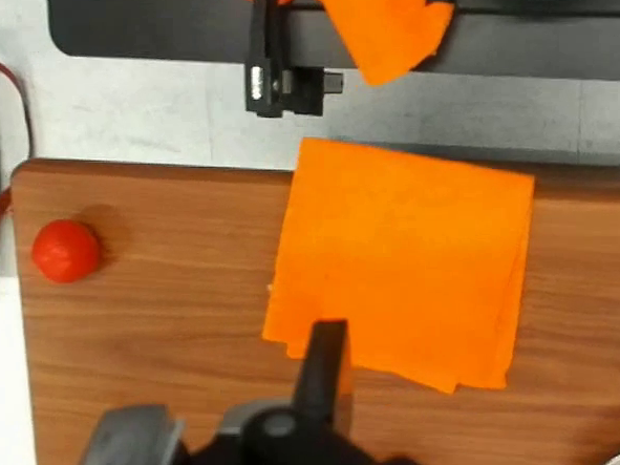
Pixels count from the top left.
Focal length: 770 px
How far away does point (121, 257) sit from the point where this was shot? Round it. Tell me briefly.
=> The distance from the camera to point (121, 257) is 57 centimetres.
Is point (15, 377) or point (504, 349) the nearer one? Use a full sentence.
=> From the camera's viewpoint, the closer of point (15, 377) and point (504, 349) is point (504, 349).
Give me the range from the camera to point (207, 222). Round it. Tell me briefly.
=> Point (207, 222) has a depth from the camera of 54 centimetres.
Estimate the distance between the camera and point (50, 382). Round it. Tell me briefly.
=> The distance from the camera to point (50, 382) is 61 centimetres.
Depth estimate for point (126, 205), please. Round it. Tell me briefly.
=> By my estimate, point (126, 205) is 56 centimetres from the camera.
Q: distance between point (126, 205) and point (15, 377)? Round it. Use a full sentence.
=> The vector from point (126, 205) to point (15, 377) has a length of 105 centimetres.
